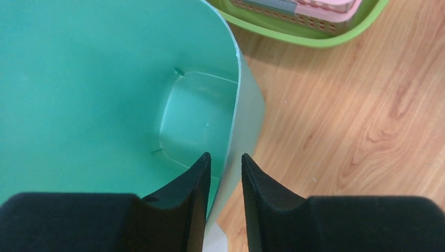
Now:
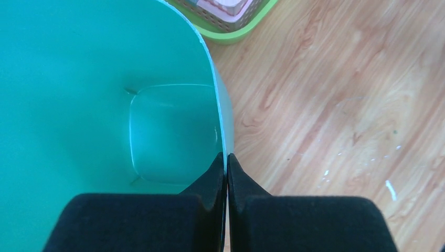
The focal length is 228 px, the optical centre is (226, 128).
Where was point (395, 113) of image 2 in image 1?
out of view
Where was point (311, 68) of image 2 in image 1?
out of view
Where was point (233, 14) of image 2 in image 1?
[345, 11]
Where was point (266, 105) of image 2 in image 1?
[400, 111]
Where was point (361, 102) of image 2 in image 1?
out of view
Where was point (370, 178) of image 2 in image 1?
out of view
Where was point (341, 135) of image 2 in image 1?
out of view
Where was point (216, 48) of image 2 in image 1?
[319, 53]
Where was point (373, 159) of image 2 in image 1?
out of view
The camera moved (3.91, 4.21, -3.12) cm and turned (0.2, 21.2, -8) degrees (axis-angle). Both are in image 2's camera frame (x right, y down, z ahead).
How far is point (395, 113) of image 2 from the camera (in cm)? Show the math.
Same point in image 1: out of view, so can't triangulate
Estimated depth ≈ 37.5 cm
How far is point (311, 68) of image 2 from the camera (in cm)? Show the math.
Same point in image 1: out of view, so can't triangulate
Estimated depth ≈ 38.9 cm
